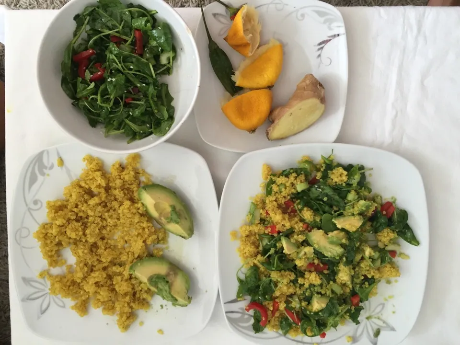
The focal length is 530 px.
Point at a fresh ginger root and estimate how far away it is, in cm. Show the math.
Position in the image: (298, 109)
Edges: (270, 140), (321, 84)
Apparent span = √((321 − 270)² + (140 − 84)²) = 76 px
Physical span ≈ 8.9 cm
Distance = focal length × physical span / apparent span = 530 × 8.9 / 76 = 62.1 cm
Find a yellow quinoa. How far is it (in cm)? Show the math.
Position in the image: (101, 240)
Edges: (101, 161), (102, 312)
Apparent span = √((102 − 101)² + (312 − 161)²) = 151 px
Physical span ≈ 18.2 cm
Distance = focal length × physical span / apparent span = 530 × 18.2 / 151 = 63.9 cm
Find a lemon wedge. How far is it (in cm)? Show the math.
Position in the image: (245, 31)
Edges: (241, 54), (248, 5)
Apparent span = √((248 − 241)² + (54 − 5)²) = 49 px
Physical span ≈ 5.7 cm
Distance = focal length × physical span / apparent span = 530 × 5.7 / 49 = 61.7 cm
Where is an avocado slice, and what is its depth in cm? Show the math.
Position in the image: (163, 279)
Edges: (136, 261), (191, 298)
Apparent span = √((191 − 136)² + (298 − 261)²) = 66 px
Physical span ≈ 7.9 cm
Distance = focal length × physical span / apparent span = 530 × 7.9 / 66 = 63.4 cm
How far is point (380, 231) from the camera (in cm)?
63.7
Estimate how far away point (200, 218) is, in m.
0.651
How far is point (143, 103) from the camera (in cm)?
59.4
